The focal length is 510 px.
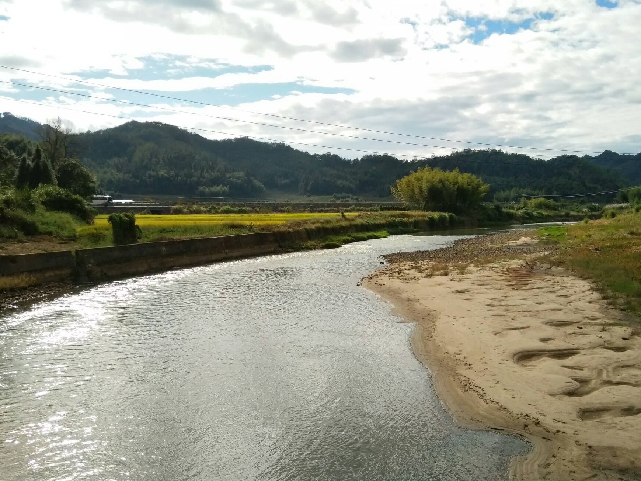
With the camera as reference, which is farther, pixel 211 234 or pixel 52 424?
pixel 211 234

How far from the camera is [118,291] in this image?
1997 centimetres

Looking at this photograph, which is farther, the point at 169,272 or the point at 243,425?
the point at 169,272

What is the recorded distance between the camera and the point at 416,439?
7118mm

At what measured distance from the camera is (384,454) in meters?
6.70

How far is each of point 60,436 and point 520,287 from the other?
45.1 feet

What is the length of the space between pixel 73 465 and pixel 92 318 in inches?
364

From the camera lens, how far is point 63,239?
27948 millimetres

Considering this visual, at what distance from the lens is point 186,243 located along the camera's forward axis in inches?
1130

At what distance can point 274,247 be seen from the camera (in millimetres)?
36065

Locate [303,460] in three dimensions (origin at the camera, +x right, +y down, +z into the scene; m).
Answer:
(-0.22, 2.86, 6.60)

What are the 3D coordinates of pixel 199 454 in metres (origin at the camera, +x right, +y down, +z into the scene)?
(-1.62, 2.87, 6.86)

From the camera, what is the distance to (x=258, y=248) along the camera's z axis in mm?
34543

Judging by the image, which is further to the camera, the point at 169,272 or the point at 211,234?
the point at 211,234

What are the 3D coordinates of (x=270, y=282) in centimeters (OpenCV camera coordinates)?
(-214, 181, 2204)

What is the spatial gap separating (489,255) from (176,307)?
17.7 meters

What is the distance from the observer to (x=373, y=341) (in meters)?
12.4

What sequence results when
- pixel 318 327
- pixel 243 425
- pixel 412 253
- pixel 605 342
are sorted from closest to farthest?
pixel 243 425
pixel 605 342
pixel 318 327
pixel 412 253

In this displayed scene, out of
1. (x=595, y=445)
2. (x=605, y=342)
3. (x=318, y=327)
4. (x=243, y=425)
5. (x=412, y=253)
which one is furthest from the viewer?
(x=412, y=253)

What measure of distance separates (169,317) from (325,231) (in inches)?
1117

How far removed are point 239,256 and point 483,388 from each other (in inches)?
985

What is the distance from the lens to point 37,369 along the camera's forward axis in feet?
34.9

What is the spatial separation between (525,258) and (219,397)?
20.0 meters
